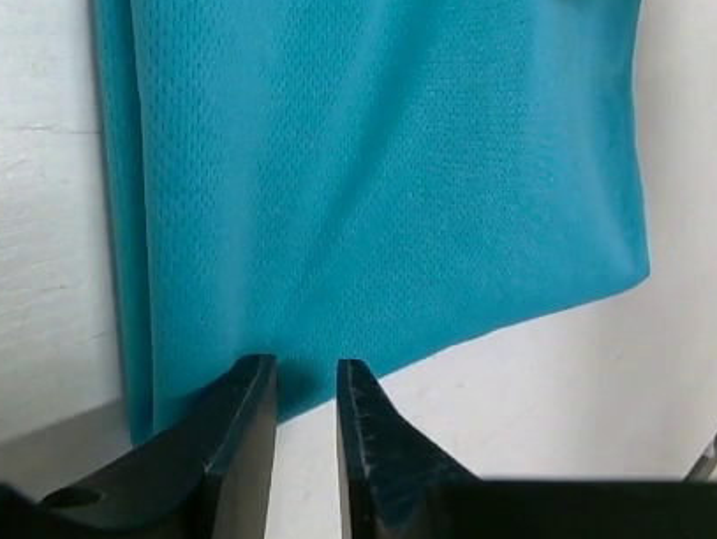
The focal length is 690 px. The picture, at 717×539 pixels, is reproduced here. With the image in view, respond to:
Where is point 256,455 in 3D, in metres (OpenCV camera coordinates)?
(-0.019, 0.034, 0.124)

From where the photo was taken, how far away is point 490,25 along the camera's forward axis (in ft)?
0.639

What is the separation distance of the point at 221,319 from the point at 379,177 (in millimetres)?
57

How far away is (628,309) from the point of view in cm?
34.6

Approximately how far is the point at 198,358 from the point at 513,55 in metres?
0.132

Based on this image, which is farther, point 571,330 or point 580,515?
point 571,330

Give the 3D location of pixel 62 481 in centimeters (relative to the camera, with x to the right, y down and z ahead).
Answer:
(-5.3, 3.8, 12.0)

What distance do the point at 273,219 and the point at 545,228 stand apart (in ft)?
0.419

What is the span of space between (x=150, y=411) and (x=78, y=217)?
0.132 feet

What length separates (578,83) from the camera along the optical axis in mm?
242

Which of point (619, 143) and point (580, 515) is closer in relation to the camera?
point (580, 515)

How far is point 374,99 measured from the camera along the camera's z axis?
0.541 feet

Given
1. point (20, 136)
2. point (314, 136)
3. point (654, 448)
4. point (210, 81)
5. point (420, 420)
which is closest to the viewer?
point (20, 136)

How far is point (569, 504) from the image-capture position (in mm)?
34

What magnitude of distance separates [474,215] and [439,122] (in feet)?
0.113

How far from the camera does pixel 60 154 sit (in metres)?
0.110

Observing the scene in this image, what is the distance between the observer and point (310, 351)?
16.3cm

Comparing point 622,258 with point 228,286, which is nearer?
point 228,286

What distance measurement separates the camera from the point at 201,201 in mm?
129

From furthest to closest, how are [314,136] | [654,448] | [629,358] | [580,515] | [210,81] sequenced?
1. [654,448]
2. [629,358]
3. [314,136]
4. [210,81]
5. [580,515]

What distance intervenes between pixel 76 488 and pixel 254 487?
5.2 centimetres

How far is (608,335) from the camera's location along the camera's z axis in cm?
33.2

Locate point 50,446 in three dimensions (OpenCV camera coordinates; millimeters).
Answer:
(-54, 31, 116)
